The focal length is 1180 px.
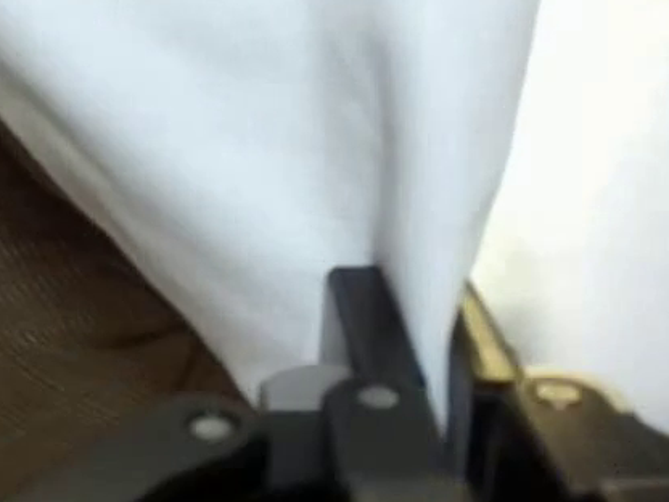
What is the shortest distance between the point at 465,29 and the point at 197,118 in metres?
0.039

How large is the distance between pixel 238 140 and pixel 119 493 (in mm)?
69

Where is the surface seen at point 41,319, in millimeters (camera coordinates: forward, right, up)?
(448, -114, -27)

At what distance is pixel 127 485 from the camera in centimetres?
10.9

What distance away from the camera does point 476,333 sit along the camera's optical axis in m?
0.149

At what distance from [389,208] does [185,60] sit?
3.5cm

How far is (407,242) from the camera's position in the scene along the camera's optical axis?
15.5 cm

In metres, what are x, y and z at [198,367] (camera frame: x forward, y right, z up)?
(0.489, -0.057, -0.049)

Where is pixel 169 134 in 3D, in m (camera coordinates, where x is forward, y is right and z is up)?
(0.165, -0.023, 0.017)

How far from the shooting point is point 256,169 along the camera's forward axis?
165 millimetres

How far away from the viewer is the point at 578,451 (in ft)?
0.399

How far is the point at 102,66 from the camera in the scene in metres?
0.163

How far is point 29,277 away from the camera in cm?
44.6

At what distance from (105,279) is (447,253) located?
32.0cm

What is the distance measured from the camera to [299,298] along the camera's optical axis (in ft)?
0.545

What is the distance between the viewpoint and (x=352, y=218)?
6.43 inches
